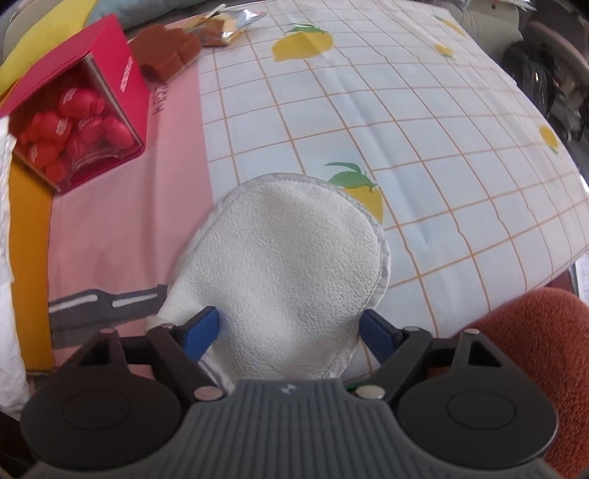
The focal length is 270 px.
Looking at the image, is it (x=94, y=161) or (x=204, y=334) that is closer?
(x=204, y=334)

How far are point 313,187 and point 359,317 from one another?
7.9 centimetres

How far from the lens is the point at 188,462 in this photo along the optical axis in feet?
0.12

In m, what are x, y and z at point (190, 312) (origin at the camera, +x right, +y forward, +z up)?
(-0.053, 0.137, -0.033)

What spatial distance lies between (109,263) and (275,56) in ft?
0.91

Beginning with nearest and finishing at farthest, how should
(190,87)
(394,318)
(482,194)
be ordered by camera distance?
(394,318) → (482,194) → (190,87)

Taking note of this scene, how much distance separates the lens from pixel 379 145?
209 millimetres

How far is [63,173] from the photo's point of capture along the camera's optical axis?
0.19 metres

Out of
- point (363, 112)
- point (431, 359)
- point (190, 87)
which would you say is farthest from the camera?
point (190, 87)

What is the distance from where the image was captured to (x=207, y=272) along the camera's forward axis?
14.8 cm

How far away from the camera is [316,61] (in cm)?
25.6

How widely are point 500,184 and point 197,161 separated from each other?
26.8cm

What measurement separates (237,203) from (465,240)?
16.4cm

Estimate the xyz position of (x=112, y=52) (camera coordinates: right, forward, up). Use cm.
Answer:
(-15.1, 15.3, 16.7)

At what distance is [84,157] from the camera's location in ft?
0.63

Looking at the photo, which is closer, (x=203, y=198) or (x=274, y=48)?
(x=203, y=198)

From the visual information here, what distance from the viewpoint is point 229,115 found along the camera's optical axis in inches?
8.99

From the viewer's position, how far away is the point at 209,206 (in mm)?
194

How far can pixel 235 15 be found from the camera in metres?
0.26

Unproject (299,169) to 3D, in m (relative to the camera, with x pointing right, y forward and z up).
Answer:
(0.007, 0.203, 0.060)

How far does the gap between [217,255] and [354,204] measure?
0.09 meters

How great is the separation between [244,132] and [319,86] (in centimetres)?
9.3

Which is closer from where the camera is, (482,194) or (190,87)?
(482,194)
